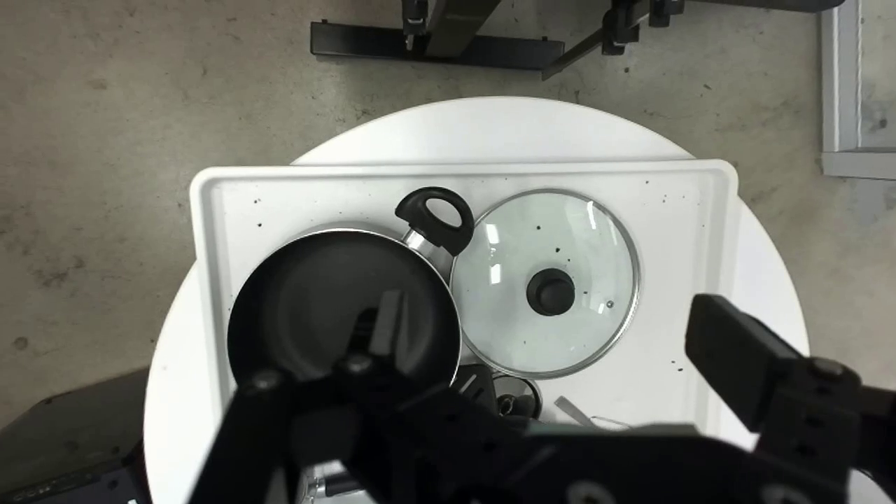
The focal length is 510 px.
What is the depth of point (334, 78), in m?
1.394
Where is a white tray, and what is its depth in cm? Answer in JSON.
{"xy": [670, 198], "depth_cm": 65.5}
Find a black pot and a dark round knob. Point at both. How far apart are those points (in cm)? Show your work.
Black pot: pixel (322, 281), depth ~ 65.5 cm
Dark round knob: pixel (551, 288), depth ~ 64.1 cm
Gap across the image ~ 29.0 cm
Depth gap = 65.5 - 64.1 = 1.4 cm
Total distance = sqrt(gap across the image**2 + depth gap**2) = sqrt(29.0**2 + 1.4**2) = 29.0 cm
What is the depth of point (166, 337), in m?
0.657
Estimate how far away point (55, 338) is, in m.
1.461
